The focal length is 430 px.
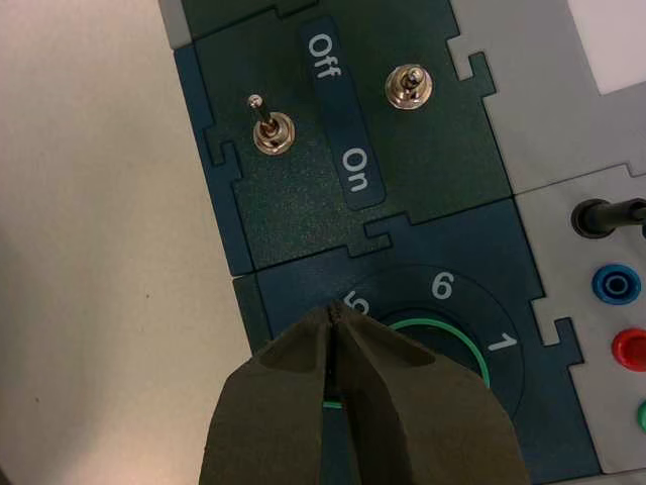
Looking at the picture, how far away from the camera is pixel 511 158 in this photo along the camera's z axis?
154 mm

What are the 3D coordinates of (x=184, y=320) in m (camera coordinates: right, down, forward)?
(-0.087, 0.049, 0.265)

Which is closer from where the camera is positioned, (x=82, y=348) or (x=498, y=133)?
(x=498, y=133)

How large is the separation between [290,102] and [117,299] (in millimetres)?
185

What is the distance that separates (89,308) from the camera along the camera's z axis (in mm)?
276

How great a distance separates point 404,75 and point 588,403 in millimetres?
130

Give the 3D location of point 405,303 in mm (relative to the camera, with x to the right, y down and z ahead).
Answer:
(30, 22, 158)

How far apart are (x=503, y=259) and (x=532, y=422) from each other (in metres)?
0.057

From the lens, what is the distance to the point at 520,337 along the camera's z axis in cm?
15.2

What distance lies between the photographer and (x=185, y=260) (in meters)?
0.266

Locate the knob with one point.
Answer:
(456,349)

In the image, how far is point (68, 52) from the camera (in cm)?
28.1

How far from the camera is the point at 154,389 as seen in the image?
0.880ft

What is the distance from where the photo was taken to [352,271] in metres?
0.161

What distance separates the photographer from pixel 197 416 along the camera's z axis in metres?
0.264

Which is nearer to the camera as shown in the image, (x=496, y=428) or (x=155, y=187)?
(x=496, y=428)

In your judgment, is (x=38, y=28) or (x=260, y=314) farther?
(x=38, y=28)

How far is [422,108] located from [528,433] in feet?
0.397
